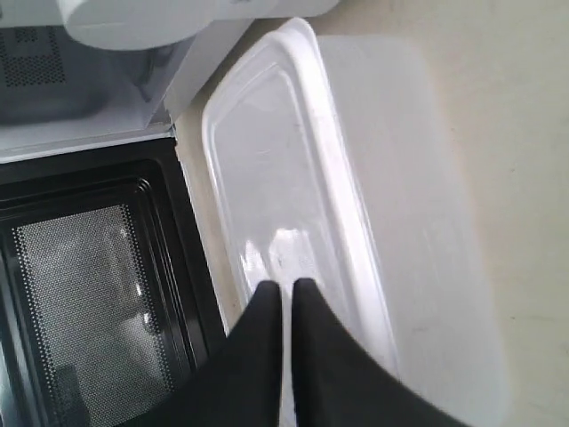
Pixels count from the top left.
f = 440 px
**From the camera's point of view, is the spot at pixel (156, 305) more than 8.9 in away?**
Yes.

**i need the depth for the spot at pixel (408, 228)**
I'd say 0.212 m.

